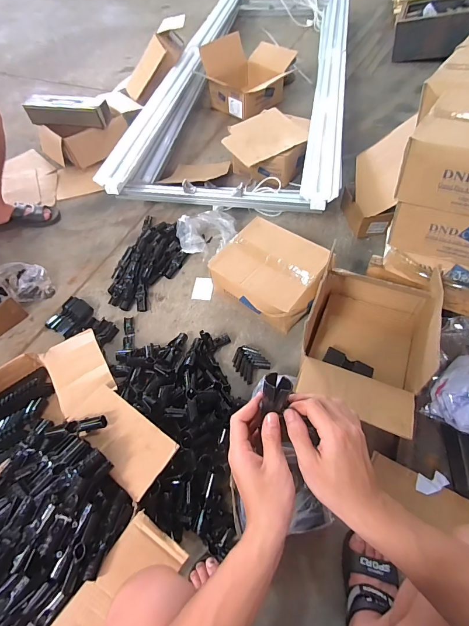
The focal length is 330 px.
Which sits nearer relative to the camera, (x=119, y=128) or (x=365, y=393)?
(x=365, y=393)

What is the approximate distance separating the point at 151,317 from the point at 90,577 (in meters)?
0.692

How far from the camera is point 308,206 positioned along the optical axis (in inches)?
44.72

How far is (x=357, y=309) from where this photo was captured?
1.008m

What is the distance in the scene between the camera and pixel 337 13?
1.970 metres

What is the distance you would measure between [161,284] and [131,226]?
364mm

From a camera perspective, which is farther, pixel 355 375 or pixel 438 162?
pixel 355 375

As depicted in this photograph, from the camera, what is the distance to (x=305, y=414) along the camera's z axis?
14.97 inches

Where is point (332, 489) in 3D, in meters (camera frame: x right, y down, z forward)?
(0.104, 0.188, 0.341)

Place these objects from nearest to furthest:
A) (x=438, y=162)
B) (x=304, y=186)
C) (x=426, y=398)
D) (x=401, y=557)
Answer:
(x=401, y=557)
(x=438, y=162)
(x=426, y=398)
(x=304, y=186)

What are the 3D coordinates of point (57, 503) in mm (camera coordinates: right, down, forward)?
(-325, 352, 603)

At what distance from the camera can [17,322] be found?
44.29 inches

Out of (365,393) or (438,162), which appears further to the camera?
(365,393)

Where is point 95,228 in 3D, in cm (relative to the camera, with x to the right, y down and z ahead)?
(-56.8, -34.5, 137.7)

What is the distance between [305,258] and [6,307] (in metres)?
0.981

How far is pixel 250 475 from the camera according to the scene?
0.358m

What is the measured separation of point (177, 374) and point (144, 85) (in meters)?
1.595

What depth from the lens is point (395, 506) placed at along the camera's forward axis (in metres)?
0.343

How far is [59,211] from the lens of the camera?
1.434 metres

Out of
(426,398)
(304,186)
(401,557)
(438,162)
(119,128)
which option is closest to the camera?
(401,557)

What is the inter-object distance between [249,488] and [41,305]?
107.9 cm

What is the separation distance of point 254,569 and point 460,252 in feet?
2.541

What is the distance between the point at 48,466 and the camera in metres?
0.684
